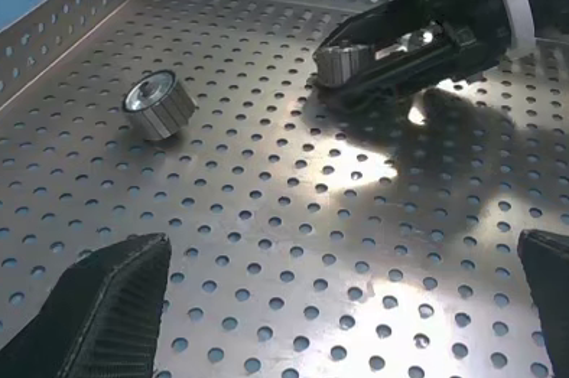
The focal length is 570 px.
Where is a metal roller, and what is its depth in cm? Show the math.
Position in the image: (159, 106)
Edges: (131, 124), (183, 89)
Size in the image = √((183 - 131)² + (124 - 89)²) = 63 px
True size ≈ 3.3 cm
Depth = focal length · true size / size in the image = 570 · 3.3 / 63 = 29.9 cm
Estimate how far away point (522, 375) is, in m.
0.207
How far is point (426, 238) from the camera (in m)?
0.256
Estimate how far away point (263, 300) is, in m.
0.233
